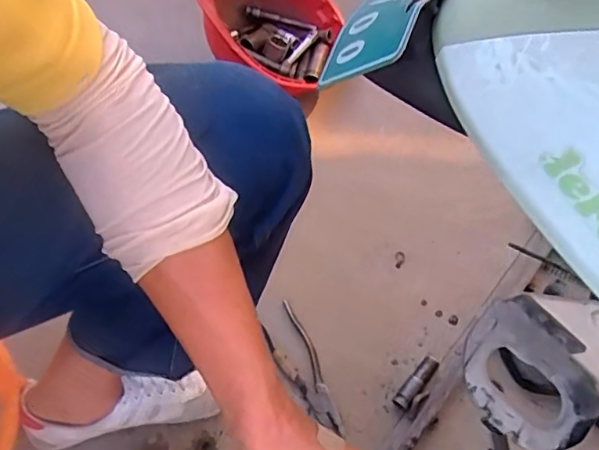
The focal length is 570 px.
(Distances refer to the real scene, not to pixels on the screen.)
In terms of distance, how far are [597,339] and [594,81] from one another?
19.6 cm

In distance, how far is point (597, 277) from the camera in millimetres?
289

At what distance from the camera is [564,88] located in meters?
0.266

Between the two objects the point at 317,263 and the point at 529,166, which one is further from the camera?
the point at 317,263

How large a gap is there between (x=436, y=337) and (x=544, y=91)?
54.0 centimetres

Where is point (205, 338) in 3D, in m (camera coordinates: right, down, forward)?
(-0.059, 0.071, 0.357)

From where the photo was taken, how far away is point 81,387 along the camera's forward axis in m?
0.627

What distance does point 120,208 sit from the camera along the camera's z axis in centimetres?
34.9

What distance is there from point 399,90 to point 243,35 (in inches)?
23.38

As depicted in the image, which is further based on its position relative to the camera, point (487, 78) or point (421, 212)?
point (421, 212)

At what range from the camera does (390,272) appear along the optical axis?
81.0cm

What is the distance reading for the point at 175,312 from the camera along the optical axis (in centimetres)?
36.8

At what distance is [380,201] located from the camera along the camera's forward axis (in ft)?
2.721

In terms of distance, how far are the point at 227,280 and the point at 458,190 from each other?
0.555 metres

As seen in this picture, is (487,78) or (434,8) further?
(434,8)

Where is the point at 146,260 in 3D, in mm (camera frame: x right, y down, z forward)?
(-96, 22, 354)

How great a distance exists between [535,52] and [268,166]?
200mm

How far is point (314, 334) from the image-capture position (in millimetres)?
766

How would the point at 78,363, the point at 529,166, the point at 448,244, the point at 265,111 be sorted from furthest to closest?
the point at 448,244
the point at 78,363
the point at 265,111
the point at 529,166

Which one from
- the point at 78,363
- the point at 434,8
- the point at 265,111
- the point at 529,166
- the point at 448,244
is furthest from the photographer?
the point at 448,244

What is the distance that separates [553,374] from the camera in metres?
0.405

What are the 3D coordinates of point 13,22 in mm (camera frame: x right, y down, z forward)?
(-142, -101, 283)

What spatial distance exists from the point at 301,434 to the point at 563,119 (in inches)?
9.29
